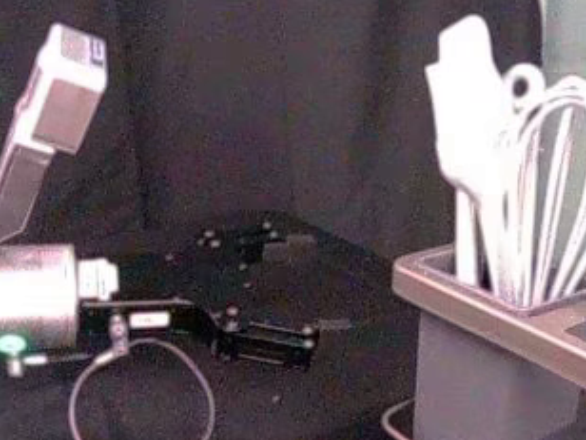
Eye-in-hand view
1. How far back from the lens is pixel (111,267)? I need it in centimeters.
40.8 cm.
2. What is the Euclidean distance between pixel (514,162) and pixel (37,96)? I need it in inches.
7.7 in.
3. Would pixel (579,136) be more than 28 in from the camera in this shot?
Yes.
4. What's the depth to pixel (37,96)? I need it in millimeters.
313 mm.
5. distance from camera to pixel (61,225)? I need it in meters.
0.819 m.
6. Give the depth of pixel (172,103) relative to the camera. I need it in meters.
0.841 m.
